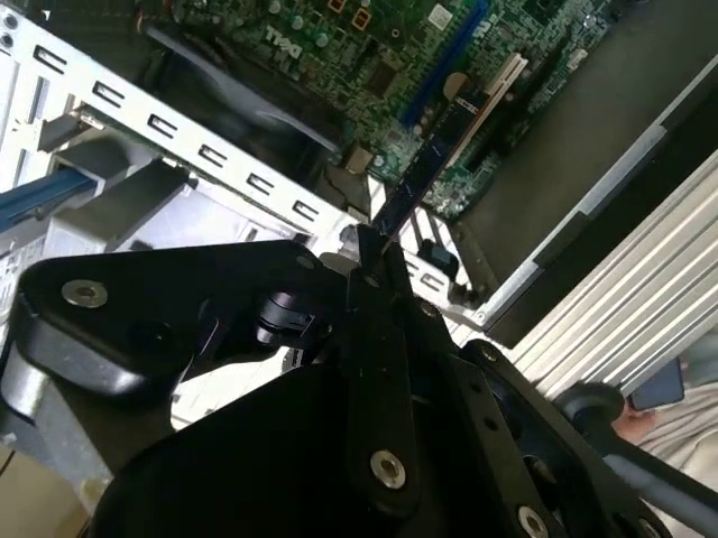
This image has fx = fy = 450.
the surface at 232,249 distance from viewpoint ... 4.1 in
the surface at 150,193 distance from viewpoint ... 12.2 in
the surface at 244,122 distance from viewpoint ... 7.5 in
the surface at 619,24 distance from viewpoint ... 11.5 in
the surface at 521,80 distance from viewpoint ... 12.2 in
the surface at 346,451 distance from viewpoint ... 2.5 in
